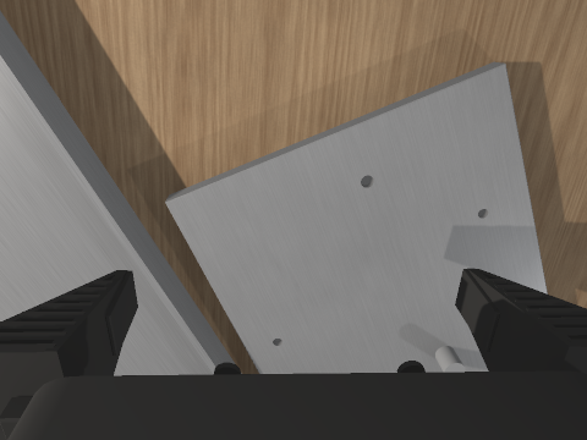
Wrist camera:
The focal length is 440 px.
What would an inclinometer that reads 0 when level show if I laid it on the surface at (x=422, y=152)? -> 0°.
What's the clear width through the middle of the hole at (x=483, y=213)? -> 0.2 in.
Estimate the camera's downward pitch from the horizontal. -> 66°.
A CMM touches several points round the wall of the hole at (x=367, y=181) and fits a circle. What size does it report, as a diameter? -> 0.2 in.
